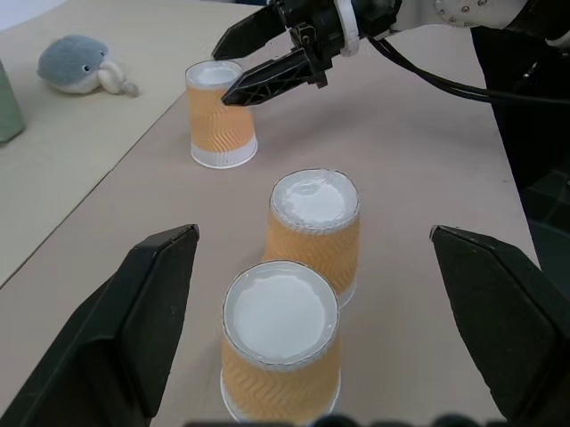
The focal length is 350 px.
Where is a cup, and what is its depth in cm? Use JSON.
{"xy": [223, 132], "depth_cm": 33.6}
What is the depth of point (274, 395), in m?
0.15
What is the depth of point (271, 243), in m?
0.22
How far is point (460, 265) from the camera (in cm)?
8.6
